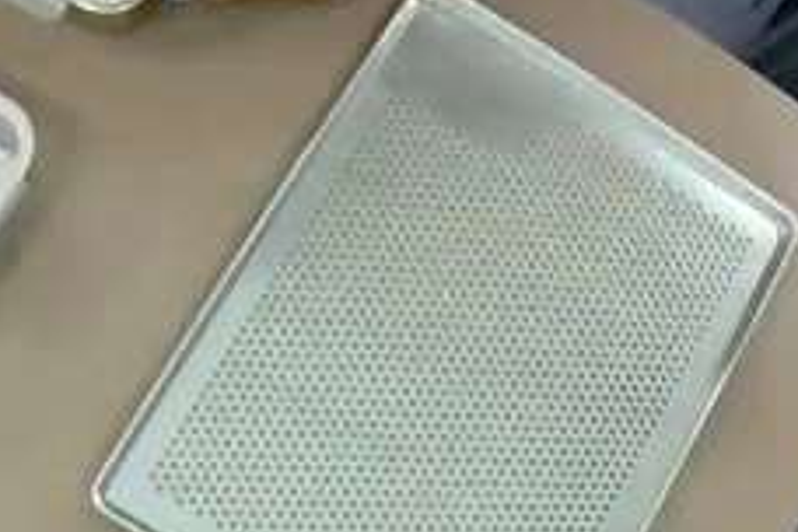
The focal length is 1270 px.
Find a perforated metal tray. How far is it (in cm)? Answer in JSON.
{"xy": [425, 414], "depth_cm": 77.8}
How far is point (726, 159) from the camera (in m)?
0.821
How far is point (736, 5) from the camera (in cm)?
178.8
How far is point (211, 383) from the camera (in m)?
0.762
